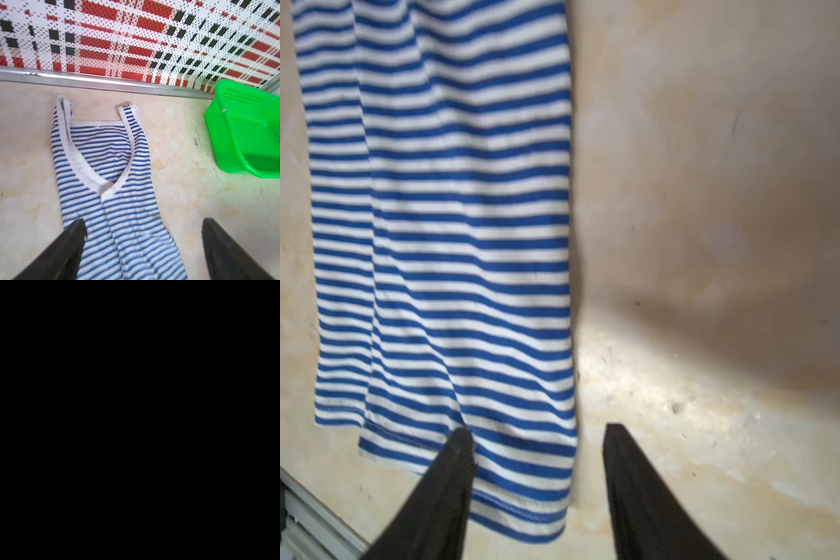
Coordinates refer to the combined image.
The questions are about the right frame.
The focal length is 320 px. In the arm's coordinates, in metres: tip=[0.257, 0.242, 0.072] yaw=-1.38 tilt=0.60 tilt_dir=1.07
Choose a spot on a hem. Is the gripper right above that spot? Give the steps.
Hem: at (507, 509)
Going straight down, the gripper lands at: (591, 377)
Error right in the image ≈ -0.041 m
Error up in the image ≈ -0.070 m
Image right, in the arm's axes = (cos(yaw), sin(yaw)) = (cos(-1.38), sin(-1.38)) = (0.190, -0.982)
Image up, in the arm's axes = (-sin(yaw), cos(yaw)) = (0.982, 0.190)
Move = error right × image right + error up × image up = -0.041 × (0.190, -0.982) + (-0.070) × (0.982, 0.190) = (-0.077, 0.027) m
New position = tip + move = (0.257, 0.242) + (-0.077, 0.027) = (0.180, 0.269) m
Length of the move = √((-0.077)² + 0.027²) = 0.082 m
Lined up (within 0.02 m)? 0.082 ≥ 0.02, so no
